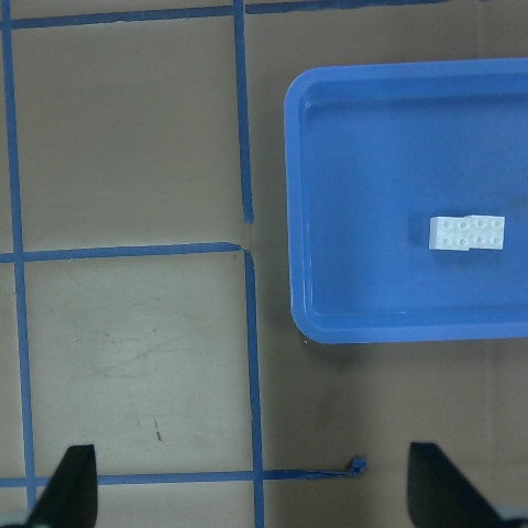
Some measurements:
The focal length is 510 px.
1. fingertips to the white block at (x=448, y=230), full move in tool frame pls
right by 0.212 meters, up by 0.054 meters, forward by 0.347 meters
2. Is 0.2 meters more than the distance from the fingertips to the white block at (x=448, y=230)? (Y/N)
N
